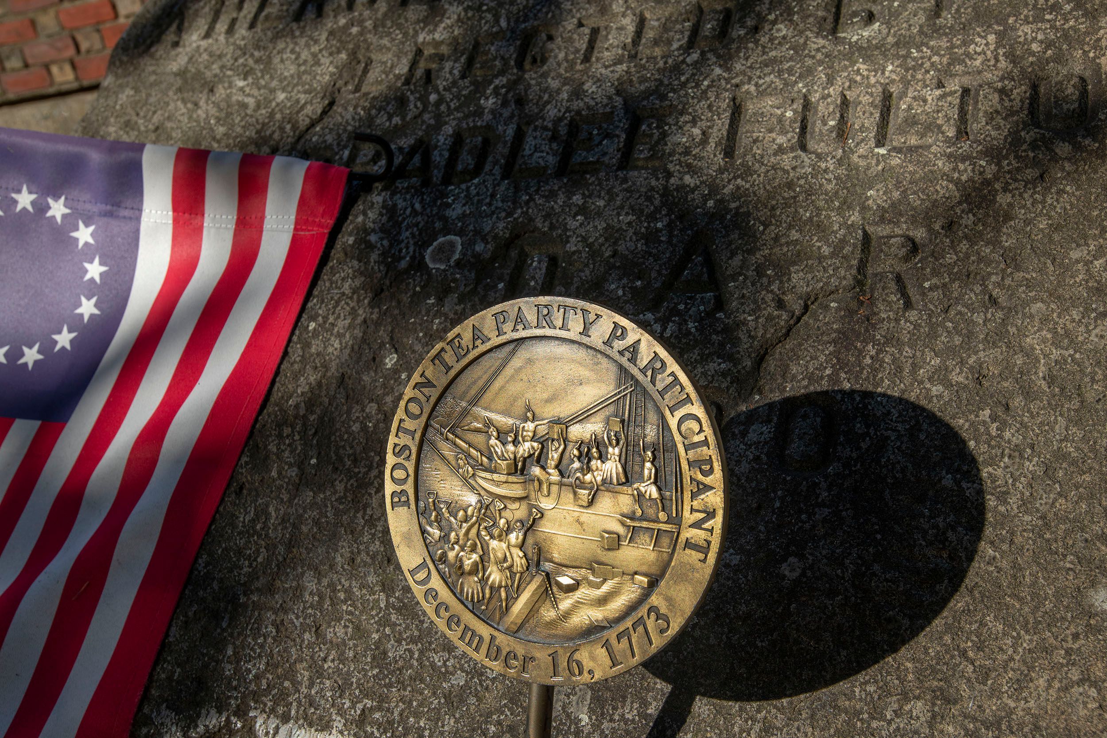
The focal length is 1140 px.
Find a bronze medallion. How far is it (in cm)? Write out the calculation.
Location: (555, 490)
Opposite edges: (525, 301), (588, 679)
Apparent size = sqrt((588 - 525)^2 + (679 - 301)^2) = 383 px
Real size ≈ 20.0 cm
Depth = focal length * real size / apparent size = 1140 * 20.0 / 383 = 59.5 cm
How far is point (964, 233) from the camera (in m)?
0.684
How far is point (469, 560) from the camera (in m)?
0.609
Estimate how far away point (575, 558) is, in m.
0.590
